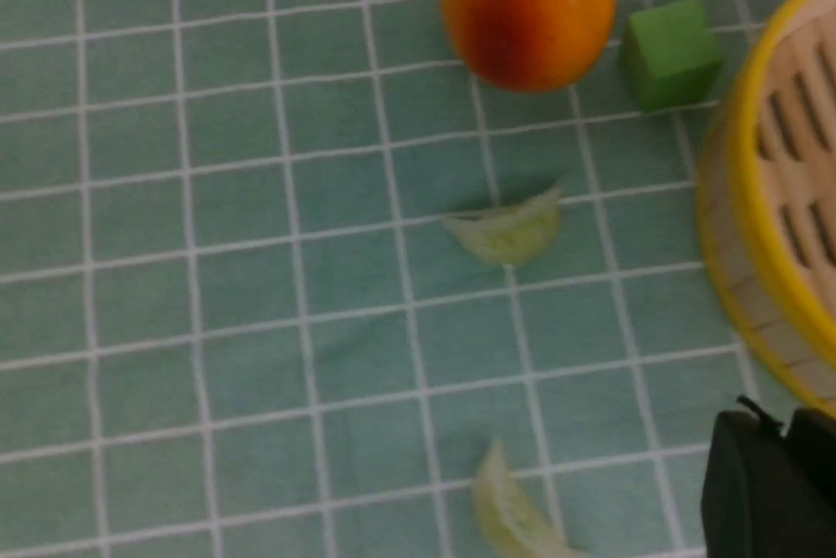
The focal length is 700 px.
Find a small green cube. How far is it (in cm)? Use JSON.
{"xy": [670, 49], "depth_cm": 32.4}
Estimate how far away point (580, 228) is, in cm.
33.2
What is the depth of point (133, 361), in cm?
31.5
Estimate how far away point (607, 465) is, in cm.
30.1
